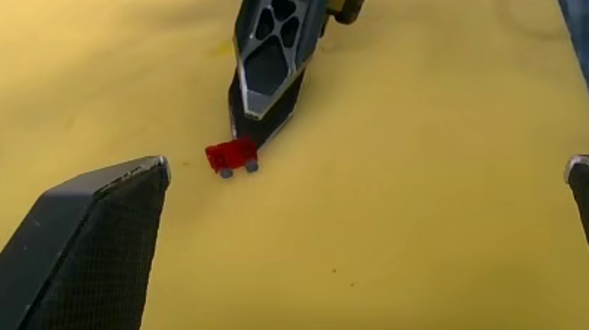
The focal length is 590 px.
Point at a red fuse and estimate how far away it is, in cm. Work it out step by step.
Position in the image: (229, 156)
Opposite edges: (209, 163), (257, 152)
Size in pixels = √((257 - 209)² + (163 - 152)²) = 49 px
Physical size ≈ 1.8 cm
Depth = focal length × physical size / size in pixels = 590 × 1.8 / 49 = 21.7 cm
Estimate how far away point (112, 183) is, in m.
0.080
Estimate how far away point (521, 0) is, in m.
0.323
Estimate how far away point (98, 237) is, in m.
0.072
